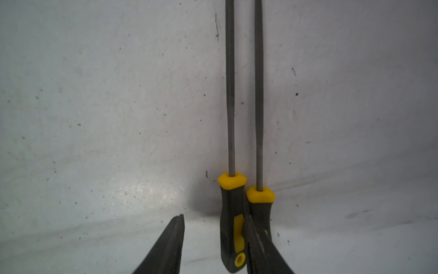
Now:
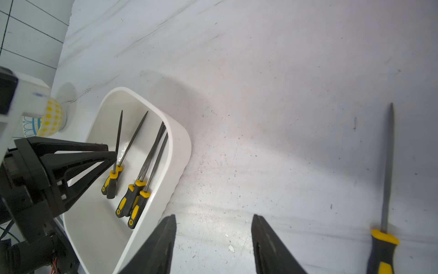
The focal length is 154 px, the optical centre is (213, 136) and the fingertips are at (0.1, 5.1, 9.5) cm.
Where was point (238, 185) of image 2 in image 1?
[68, 186]
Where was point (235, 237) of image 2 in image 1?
[91, 265]
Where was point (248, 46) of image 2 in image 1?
out of view
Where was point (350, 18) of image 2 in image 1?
out of view
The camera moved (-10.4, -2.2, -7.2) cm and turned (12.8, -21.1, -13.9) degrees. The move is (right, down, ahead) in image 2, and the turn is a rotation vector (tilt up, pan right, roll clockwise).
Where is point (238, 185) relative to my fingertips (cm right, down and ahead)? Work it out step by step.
In image 1: (68, 186)
Lens distortion: small
Corrected for the turn = (68, 186) rotated by (-12.8, 21.1, 13.9) degrees = (135, 185)
Shift in x = 135 - 238 = -103 px
Pixels from centre = 135 - 213 = -78 px
Depth = (focal length · move right - pixels from centre · move ahead) / shift = (154 · (-10.4) - (-78) · (-7.2)) / (-103) = (-1601.6 - 561.6) / (-103) = -2163.2 / (-103) = 21.0 cm
Right of the camera ≈ 3.4 cm
Down from the camera ≈ 6.3 cm
Offset = (right, down, depth) - fingertips = (3.4, 6.3, 21.0) - (0.1, 5.1, 9.5) = (3.3, 1.2, 11.5) cm
Between the fingers? no
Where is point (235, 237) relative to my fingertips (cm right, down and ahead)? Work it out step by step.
In image 1: (91, 265)
Lens distortion: small
Corrected for the turn = (91, 265) rotated by (-12.8, 21.1, 13.9) degrees = (124, 266)
Shift in x = 124 - 235 = -111 px
Pixels from centre = 124 - 213 = -89 px
Depth = (focal length · move right - pixels from centre · move ahead) / shift = (154 · (-10.4) - (-89) · (-7.2)) / (-111) = (-1601.6 - 640.8) / (-111) = -2242.4 / (-111) = 20.2 cm
Right of the camera ≈ 2.8 cm
Down from the camera ≈ 12.3 cm
Offset = (right, down, depth) - fingertips = (2.8, 12.3, 20.2) - (0.1, 5.1, 9.5) = (2.7, 7.2, 10.7) cm
Between the fingers? no
